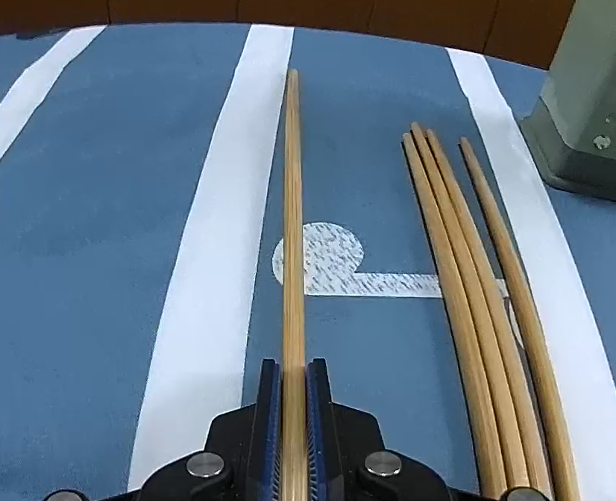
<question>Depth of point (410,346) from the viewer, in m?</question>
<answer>0.145 meters</answer>
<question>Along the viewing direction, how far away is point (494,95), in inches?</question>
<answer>10.1 inches</answer>
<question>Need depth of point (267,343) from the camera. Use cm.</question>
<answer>14.0 centimeters</answer>
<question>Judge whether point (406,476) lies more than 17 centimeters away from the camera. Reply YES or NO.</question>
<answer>NO</answer>
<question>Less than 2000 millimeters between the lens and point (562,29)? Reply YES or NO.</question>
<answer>YES</answer>
